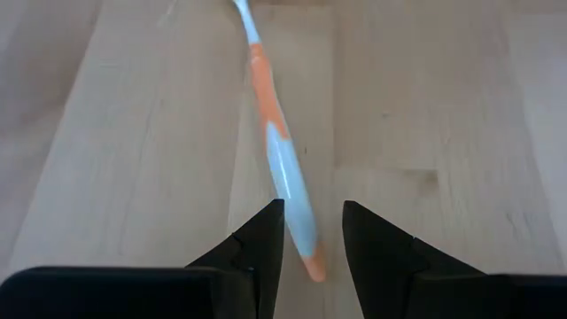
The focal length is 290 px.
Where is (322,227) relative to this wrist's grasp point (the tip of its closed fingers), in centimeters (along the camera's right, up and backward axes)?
(0.5, -0.9, -1.6)

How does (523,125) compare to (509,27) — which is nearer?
(523,125)

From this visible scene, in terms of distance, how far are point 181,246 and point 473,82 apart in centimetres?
16.5

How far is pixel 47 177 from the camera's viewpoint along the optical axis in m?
0.137

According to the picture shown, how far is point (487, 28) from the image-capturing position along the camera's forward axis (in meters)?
0.160

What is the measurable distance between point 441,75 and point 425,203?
71 millimetres

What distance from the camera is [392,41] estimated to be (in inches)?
6.24

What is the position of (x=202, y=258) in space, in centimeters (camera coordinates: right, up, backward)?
(-1.9, -2.1, -6.4)

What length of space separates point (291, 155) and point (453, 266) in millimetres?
84

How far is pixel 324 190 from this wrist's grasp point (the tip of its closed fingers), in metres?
0.023

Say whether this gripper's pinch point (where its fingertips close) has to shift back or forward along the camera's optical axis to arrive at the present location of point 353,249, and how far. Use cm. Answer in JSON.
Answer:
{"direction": "back", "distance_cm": 1.8}

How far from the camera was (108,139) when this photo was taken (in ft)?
0.469

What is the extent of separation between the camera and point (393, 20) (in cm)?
16.3

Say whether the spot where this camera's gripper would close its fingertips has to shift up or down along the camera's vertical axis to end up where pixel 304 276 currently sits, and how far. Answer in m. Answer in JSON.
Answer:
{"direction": "down", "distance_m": 0.028}

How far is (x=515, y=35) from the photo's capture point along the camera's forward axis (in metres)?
0.158

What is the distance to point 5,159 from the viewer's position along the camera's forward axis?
14.1 cm

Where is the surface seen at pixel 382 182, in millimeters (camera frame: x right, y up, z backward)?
(44, -9, -131)

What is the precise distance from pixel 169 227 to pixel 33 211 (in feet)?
0.216

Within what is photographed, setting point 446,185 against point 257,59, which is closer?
point 446,185

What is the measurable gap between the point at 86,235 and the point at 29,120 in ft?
0.242

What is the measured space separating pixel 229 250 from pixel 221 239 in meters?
0.062

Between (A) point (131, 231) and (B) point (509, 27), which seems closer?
(A) point (131, 231)

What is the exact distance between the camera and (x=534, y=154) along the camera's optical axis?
134 millimetres

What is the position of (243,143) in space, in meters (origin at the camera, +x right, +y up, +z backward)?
(-0.021, 0.009, -0.140)

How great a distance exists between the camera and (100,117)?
0.148m
